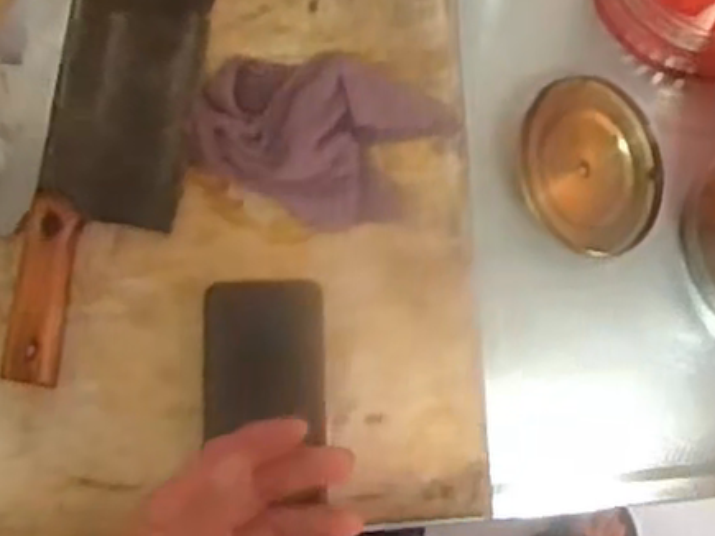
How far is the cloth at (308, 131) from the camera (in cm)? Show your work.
Edges: (193, 134), (458, 134)
Physical size ≈ 17.1 cm
Apparent size = 458 - 193 = 265 px
Focal length ≈ 1100 px
Depth = focal length · physical size / apparent size = 1100 · 17.1 / 265 = 71.0 cm
